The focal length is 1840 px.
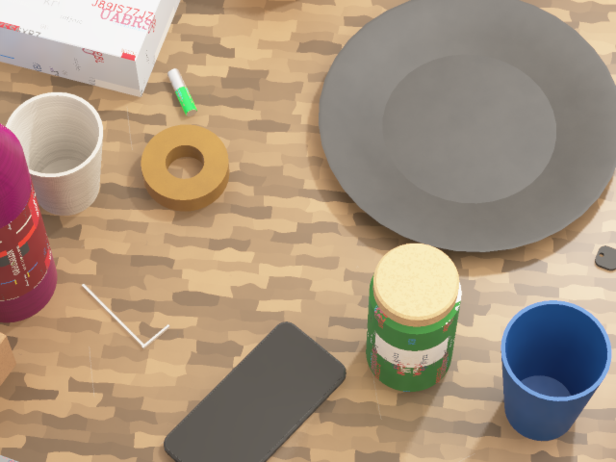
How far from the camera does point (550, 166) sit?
1.516 metres

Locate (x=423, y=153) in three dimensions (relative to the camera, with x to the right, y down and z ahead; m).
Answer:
(0.096, -0.064, 1.523)

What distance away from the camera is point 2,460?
42.65 inches

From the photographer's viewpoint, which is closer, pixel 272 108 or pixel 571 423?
pixel 571 423

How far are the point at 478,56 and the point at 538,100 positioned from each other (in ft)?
0.216

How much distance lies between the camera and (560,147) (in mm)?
1523

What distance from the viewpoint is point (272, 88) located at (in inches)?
61.36

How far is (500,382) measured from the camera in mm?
1430

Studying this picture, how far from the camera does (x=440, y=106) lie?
1544mm

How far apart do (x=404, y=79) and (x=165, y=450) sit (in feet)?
1.264

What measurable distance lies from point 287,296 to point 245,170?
0.121 m

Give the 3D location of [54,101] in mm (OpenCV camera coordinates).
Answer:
(-202, -103, 1463)

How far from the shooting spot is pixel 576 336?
1367mm

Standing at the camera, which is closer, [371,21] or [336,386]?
[336,386]

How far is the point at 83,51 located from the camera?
1.516 metres

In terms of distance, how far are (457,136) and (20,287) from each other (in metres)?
0.386
